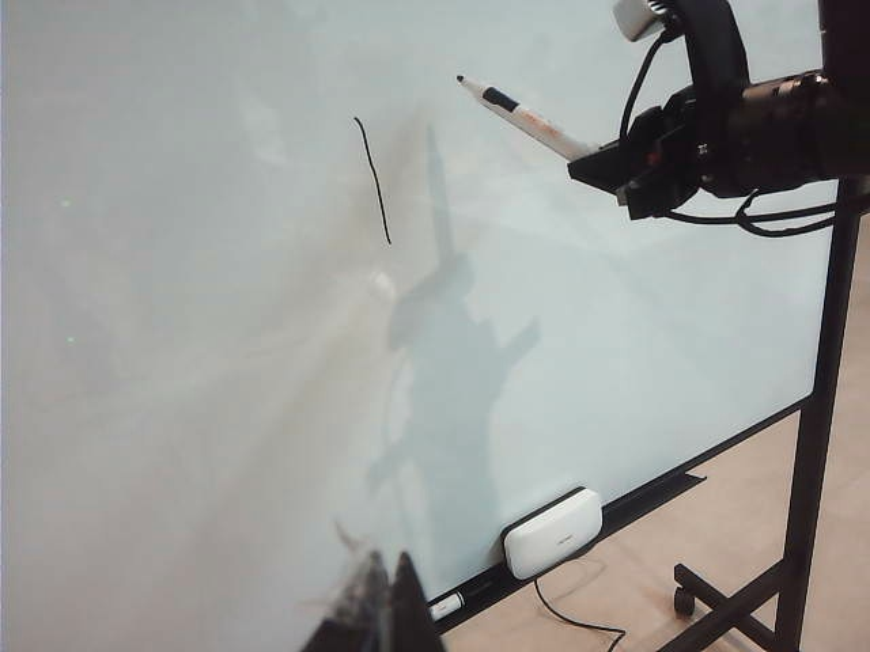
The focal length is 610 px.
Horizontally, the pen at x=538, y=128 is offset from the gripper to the right.
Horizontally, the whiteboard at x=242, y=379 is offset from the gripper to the left.
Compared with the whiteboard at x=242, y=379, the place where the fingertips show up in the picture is lower.
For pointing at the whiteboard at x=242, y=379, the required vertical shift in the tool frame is down.
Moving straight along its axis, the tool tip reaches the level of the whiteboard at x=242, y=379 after 0.35 metres.
